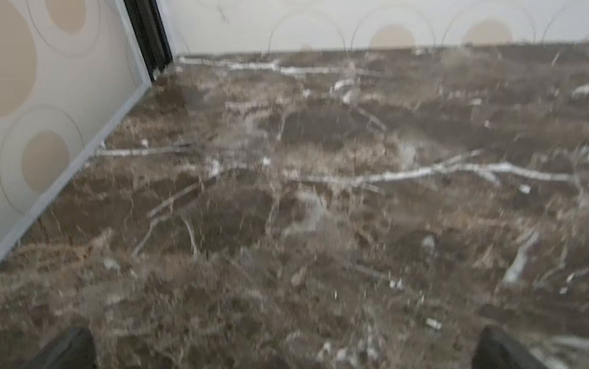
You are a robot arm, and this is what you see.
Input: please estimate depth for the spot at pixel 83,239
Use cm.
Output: 27.8 centimeters
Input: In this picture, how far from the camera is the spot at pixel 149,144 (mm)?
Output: 351 millimeters
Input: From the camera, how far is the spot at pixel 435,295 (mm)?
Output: 223 millimeters
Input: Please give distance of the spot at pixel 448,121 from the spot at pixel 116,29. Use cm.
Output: 40.7 centimeters
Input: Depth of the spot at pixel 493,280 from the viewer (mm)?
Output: 225 millimeters
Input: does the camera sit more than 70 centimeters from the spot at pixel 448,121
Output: no
